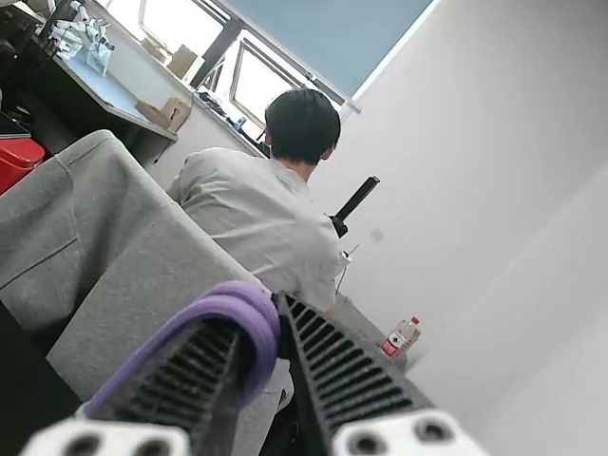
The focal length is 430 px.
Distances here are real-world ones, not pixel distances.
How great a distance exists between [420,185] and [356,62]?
2.466ft

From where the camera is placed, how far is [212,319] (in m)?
0.11

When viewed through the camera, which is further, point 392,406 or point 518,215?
point 518,215

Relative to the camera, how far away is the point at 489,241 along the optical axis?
2101 millimetres

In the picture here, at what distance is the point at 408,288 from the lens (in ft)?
7.19

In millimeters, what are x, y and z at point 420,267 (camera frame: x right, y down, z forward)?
(554, 199, 2177)

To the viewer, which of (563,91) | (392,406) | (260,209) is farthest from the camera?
(563,91)

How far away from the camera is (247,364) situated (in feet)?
0.36

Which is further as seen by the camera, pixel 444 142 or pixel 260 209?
pixel 444 142

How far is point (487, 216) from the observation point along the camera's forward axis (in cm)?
210.3

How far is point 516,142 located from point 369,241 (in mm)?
861

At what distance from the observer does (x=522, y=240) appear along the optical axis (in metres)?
2.07

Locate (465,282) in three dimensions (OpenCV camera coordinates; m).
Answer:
(0.762, 0.270, 2.128)

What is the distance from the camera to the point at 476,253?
211.4 cm

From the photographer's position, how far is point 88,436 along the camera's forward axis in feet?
0.24

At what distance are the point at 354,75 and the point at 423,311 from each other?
1292mm

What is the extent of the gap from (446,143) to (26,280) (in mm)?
1969

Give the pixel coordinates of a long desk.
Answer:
(106, 86)

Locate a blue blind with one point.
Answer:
[332, 32]
